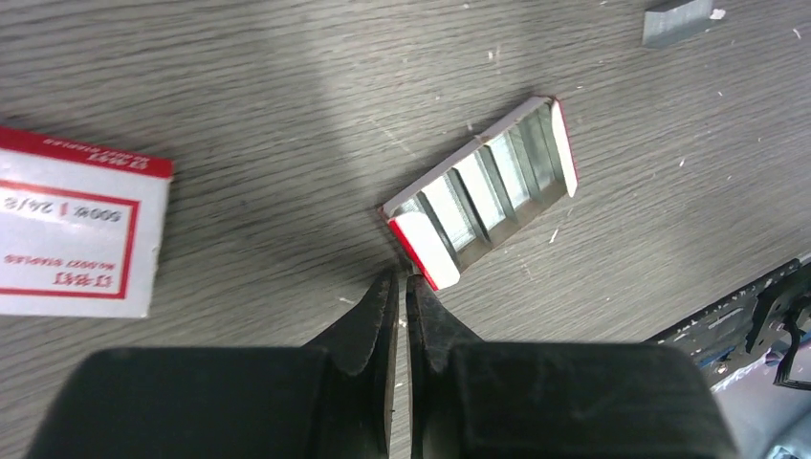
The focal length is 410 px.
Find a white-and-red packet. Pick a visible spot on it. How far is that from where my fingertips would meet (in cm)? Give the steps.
Where the fingertips would meet: at (398, 281), depth ≈ 14.9 cm
White-and-red packet: at (82, 191), depth ≈ 8.8 cm
Ahead = object depth - fingertip depth = 8.8 - 14.9 = -6.1 cm
Right of the fingertips ≈ -6.7 cm
Down from the fingertips ≈ -2.6 cm
Straight-line distance = sqrt(ahead^2 + right^2 + down^2) = sqrt((-6.1)^2 + (-6.7)^2 + (-2.6)^2) = 9.4 cm
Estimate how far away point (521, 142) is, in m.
0.14
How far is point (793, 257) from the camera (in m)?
0.32
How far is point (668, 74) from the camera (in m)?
0.17
